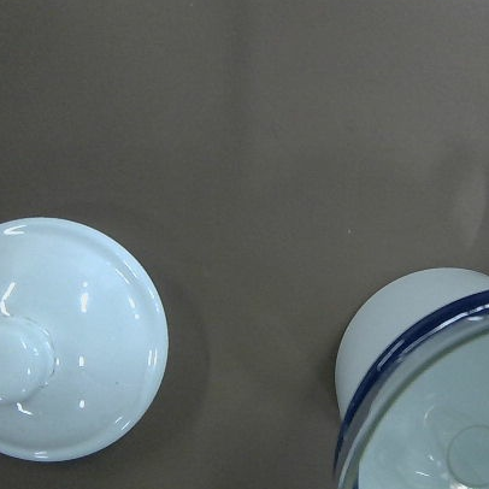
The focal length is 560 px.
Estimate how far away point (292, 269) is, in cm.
25.5
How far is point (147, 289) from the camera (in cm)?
24.5
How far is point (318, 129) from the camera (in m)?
0.249
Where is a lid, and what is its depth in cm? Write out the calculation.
Position in the image: (46, 328)
Opposite edges: (44, 218), (44, 460)
Apparent size = 460 - 218 = 242 px
Actual size ≈ 10.5 cm
Distance from the camera = focal length × actual size / apparent size = 560 × 10.5 / 242 = 24.3 cm
